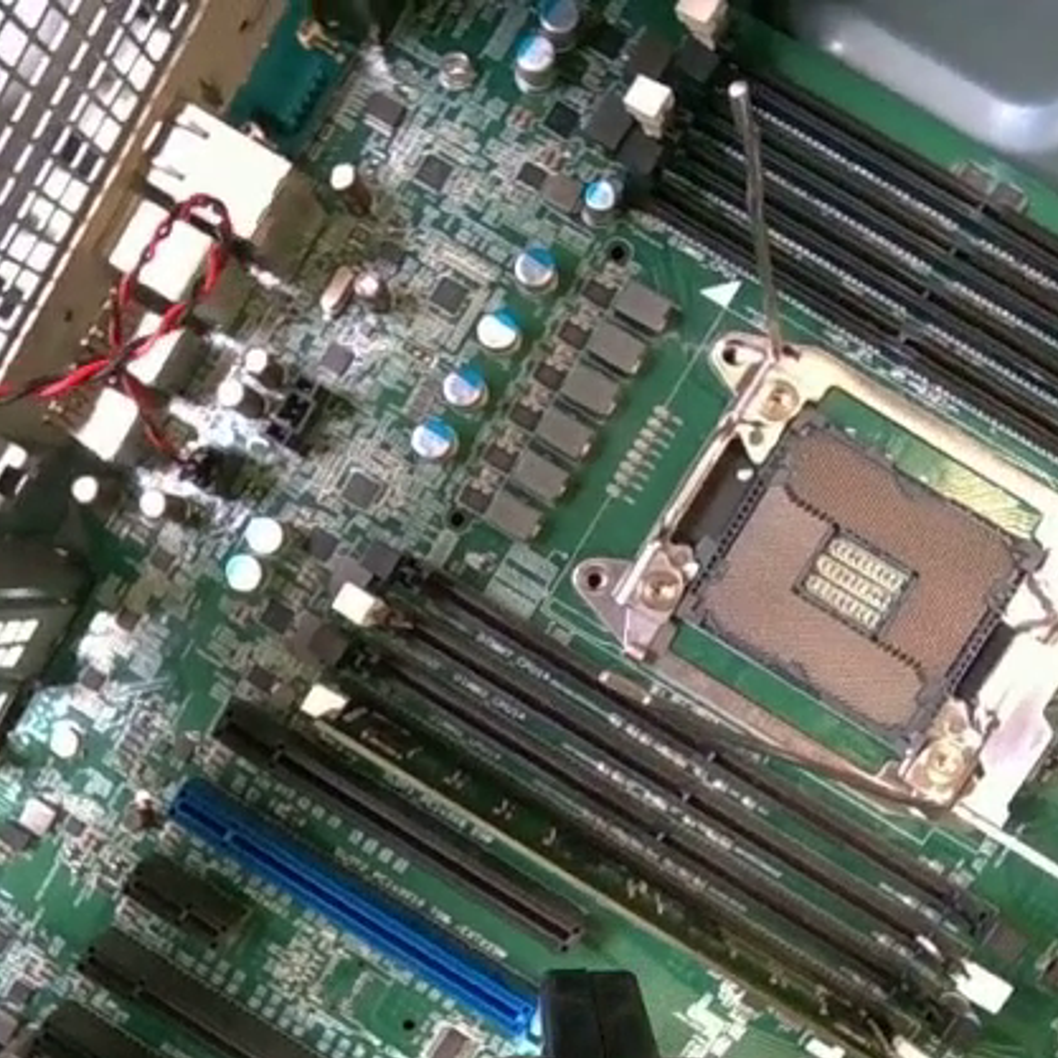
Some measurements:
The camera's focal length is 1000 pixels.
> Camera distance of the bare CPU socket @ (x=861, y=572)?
approx. 21.3 centimeters
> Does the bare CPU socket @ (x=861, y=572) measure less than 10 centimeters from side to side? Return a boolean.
true
